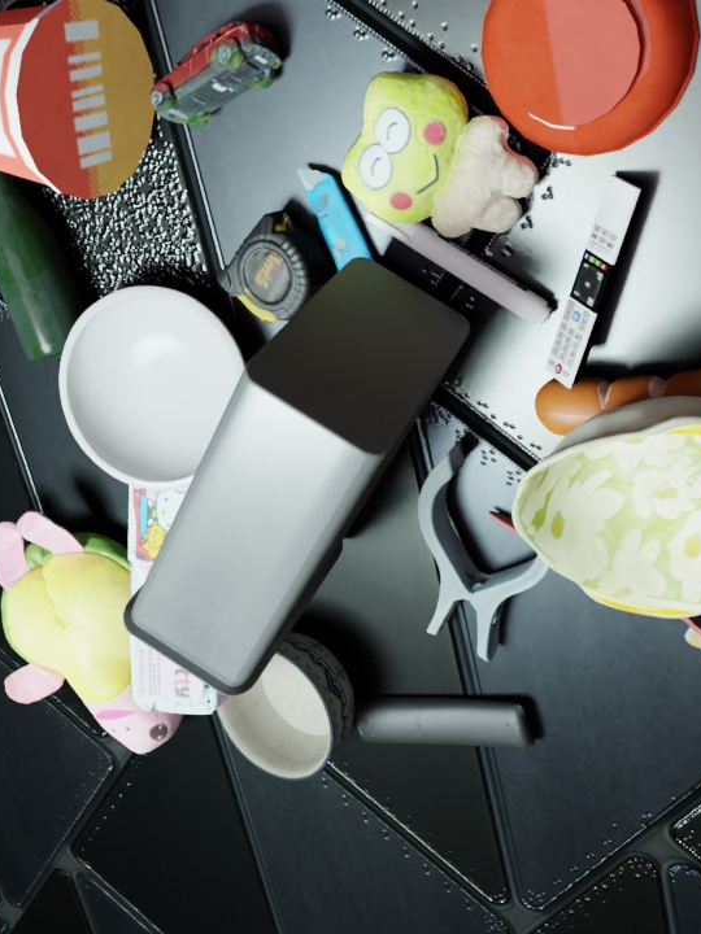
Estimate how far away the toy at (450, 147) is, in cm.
71.2
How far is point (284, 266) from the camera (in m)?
0.781
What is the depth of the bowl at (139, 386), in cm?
87.6
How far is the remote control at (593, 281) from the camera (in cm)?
70.4
